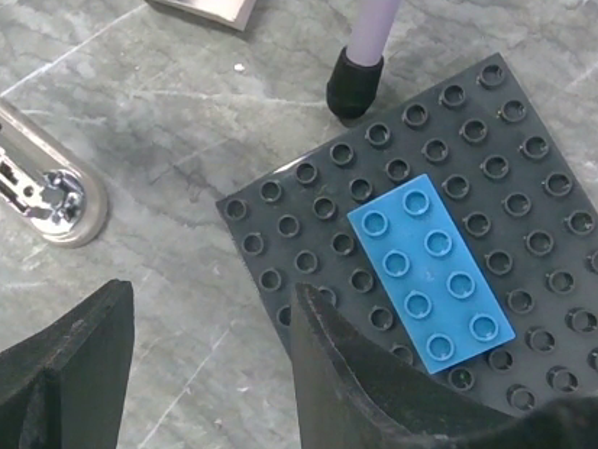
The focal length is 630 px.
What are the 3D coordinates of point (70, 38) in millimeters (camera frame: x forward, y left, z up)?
(287, 109, 89)

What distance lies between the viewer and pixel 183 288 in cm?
27.0

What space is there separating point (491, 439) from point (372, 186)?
0.696 feet

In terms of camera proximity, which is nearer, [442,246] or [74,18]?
[442,246]

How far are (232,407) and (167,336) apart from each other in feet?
0.14

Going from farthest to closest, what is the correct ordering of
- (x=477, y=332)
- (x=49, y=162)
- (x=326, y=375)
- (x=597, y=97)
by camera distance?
1. (x=49, y=162)
2. (x=597, y=97)
3. (x=477, y=332)
4. (x=326, y=375)

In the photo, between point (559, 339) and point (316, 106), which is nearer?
point (559, 339)

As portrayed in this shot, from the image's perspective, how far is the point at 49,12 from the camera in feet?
0.95

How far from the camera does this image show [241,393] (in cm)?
26.3

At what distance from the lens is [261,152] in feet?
0.89

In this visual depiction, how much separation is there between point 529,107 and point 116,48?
0.18 meters

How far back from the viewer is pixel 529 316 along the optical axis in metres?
0.24

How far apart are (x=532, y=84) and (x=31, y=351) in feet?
0.74

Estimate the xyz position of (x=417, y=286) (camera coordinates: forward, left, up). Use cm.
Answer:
(22.8, -4.1, -2.2)

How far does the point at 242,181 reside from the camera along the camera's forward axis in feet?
0.89

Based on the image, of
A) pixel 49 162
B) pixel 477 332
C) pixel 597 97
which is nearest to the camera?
pixel 477 332

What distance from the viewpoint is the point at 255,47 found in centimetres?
27.5

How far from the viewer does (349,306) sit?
0.25 meters

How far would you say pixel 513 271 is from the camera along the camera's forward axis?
246 mm

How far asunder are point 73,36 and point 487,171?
19.5 centimetres

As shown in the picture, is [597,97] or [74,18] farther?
[74,18]

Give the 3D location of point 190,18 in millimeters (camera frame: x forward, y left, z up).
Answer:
(281, 50, 94)

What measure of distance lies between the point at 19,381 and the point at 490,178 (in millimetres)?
202
